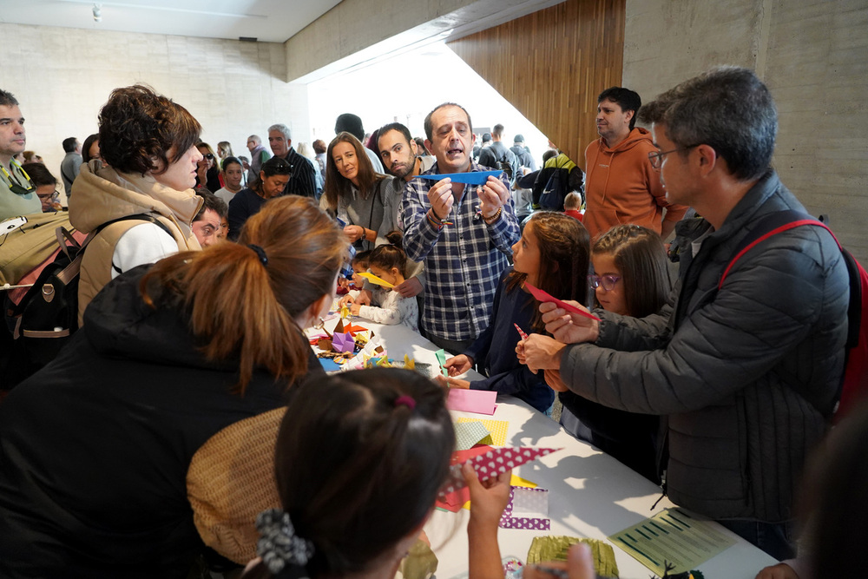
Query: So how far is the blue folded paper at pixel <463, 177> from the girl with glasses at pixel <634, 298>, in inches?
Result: approx 23.9 in
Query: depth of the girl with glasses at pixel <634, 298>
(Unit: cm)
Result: About 149.5 cm.
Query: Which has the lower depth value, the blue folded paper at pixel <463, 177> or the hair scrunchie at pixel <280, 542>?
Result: That's the hair scrunchie.
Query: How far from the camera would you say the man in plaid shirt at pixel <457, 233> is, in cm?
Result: The camera is 203.6 cm from the man in plaid shirt at pixel <457, 233>.
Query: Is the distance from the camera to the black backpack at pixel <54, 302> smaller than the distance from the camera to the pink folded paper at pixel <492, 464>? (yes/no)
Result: no
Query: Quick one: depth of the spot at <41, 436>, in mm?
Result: It's about 970 mm away.
